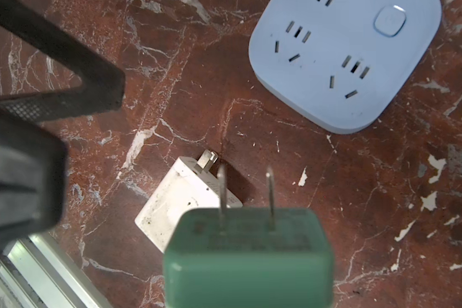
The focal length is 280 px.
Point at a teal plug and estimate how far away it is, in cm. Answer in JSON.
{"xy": [248, 261], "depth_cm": 6.4}
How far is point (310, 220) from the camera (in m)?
0.08
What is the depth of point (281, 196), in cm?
21.1
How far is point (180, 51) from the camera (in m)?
0.24
